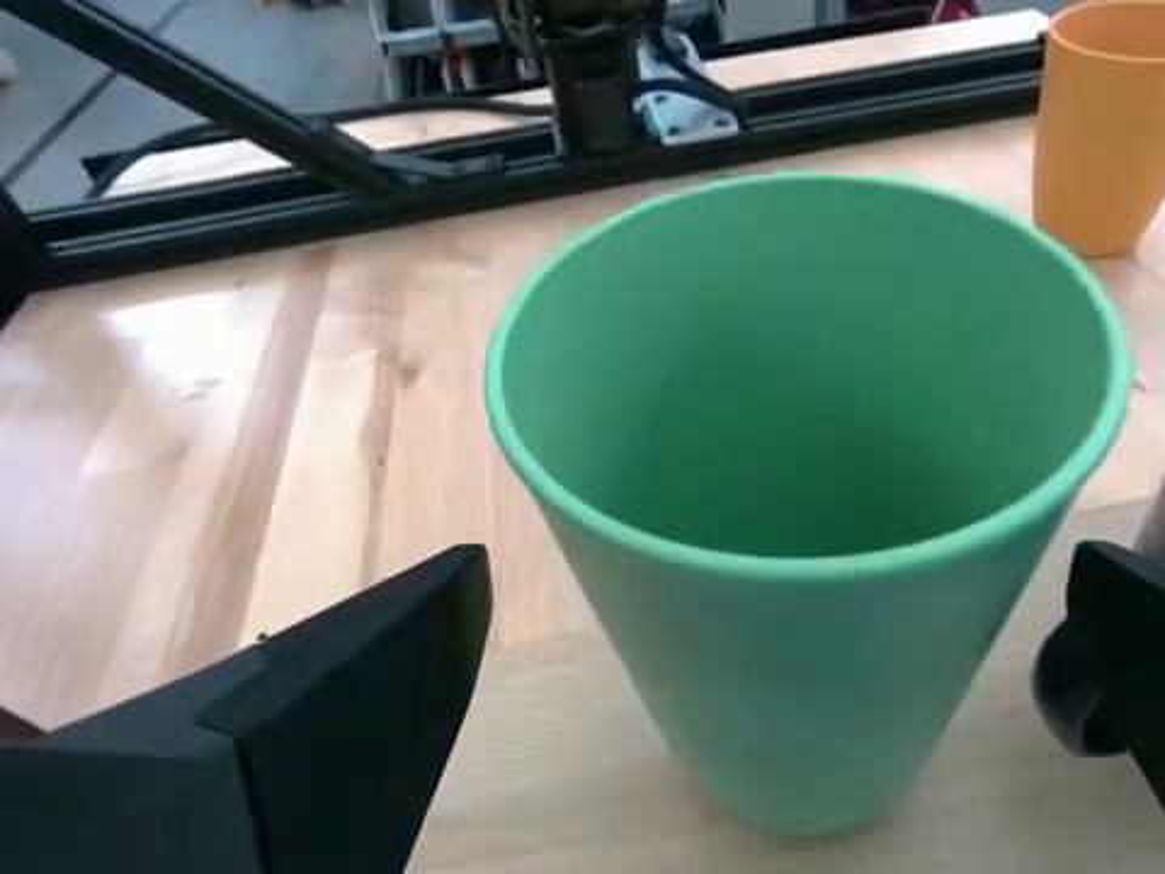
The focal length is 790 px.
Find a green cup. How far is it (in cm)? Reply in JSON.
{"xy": [809, 362], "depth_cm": 15.6}
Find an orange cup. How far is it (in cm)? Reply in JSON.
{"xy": [1139, 137], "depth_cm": 34.7}
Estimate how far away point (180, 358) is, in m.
0.411
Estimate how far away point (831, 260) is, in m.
0.144
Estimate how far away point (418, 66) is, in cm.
191.8
